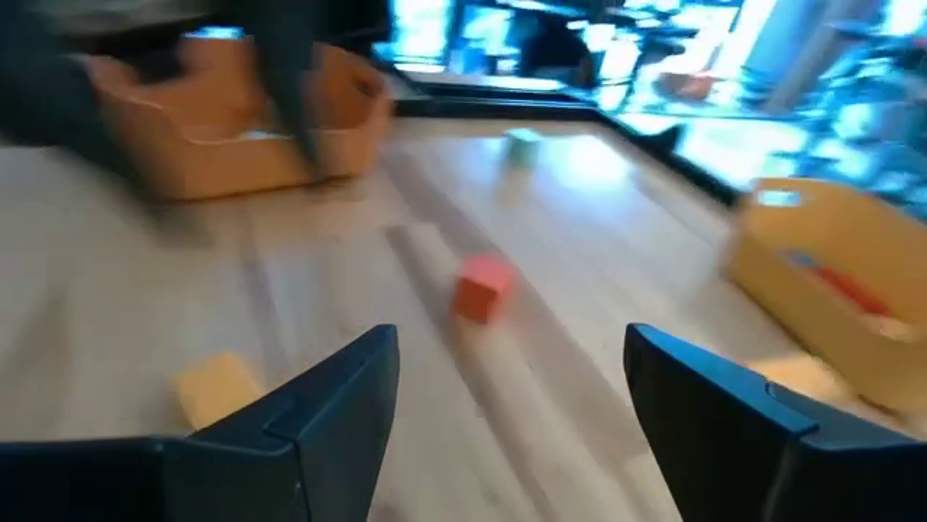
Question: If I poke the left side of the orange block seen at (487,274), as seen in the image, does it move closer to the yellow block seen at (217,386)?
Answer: no

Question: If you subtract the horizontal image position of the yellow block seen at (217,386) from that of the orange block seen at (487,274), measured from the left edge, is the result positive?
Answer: yes

